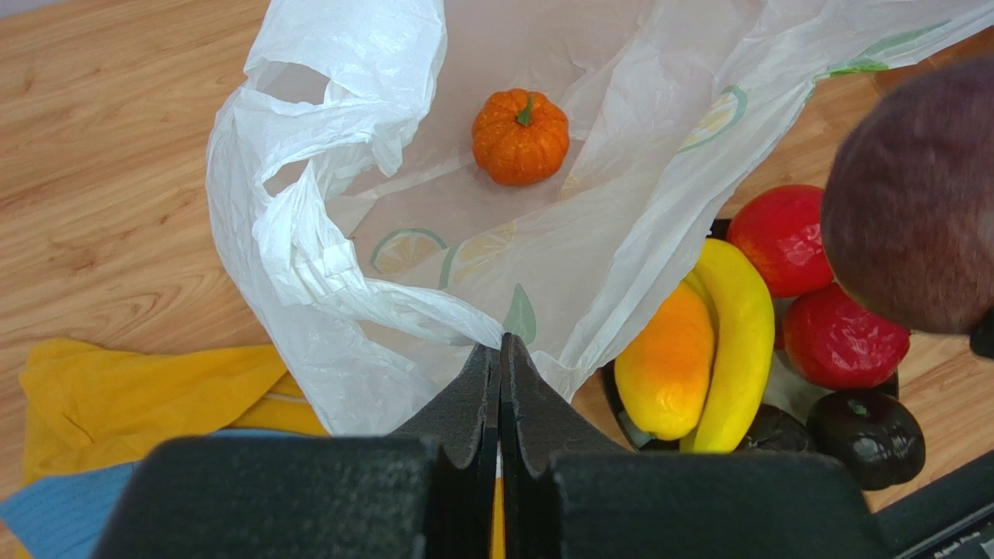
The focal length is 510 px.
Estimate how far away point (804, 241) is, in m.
0.332
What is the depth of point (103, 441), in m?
0.351
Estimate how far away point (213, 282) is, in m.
0.407
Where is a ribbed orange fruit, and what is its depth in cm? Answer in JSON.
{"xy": [521, 137], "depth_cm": 39.7}
